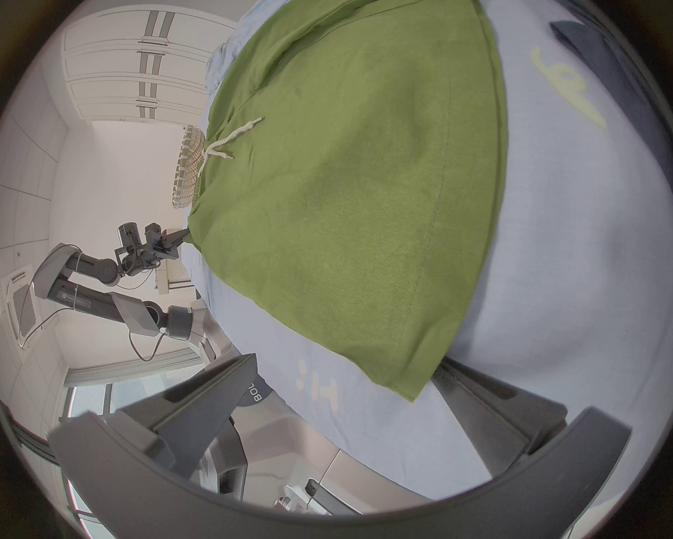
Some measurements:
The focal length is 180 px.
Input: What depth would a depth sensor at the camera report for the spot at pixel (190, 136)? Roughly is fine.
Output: Somewhere near 33 centimeters.
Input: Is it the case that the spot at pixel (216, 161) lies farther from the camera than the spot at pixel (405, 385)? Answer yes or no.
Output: yes
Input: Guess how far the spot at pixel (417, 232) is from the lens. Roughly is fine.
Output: 7 centimeters or so.
